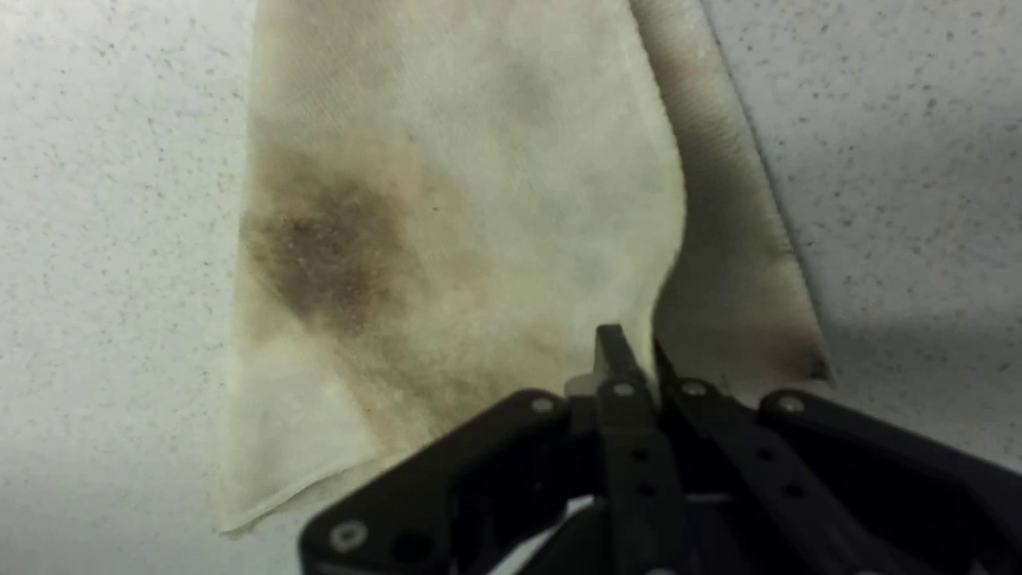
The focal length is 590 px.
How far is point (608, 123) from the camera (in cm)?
17.8
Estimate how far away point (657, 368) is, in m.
0.14
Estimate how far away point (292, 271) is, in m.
0.23
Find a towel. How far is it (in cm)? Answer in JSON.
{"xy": [463, 220], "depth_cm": 20.5}
